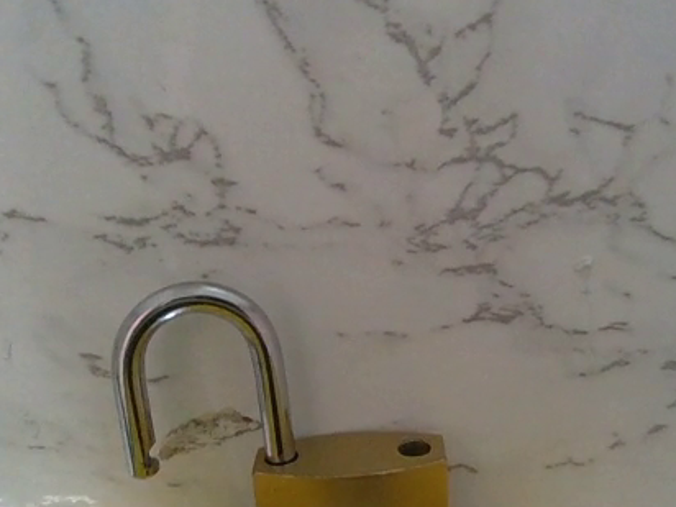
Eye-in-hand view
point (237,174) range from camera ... 8.0 cm
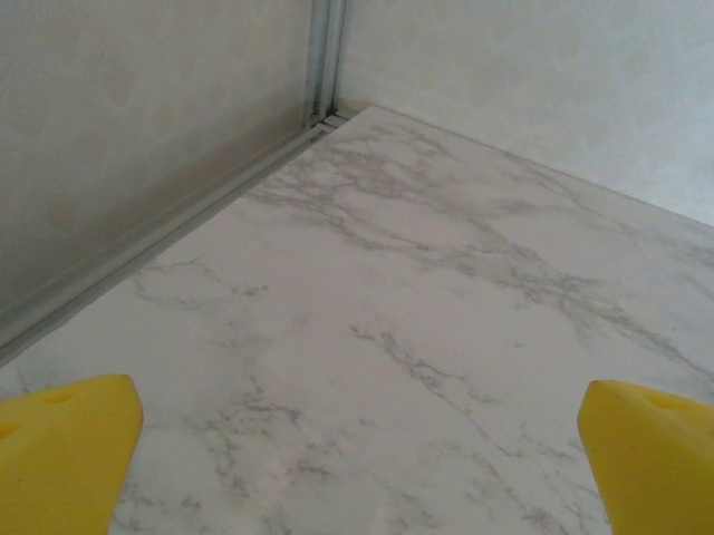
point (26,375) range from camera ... 22.2 cm
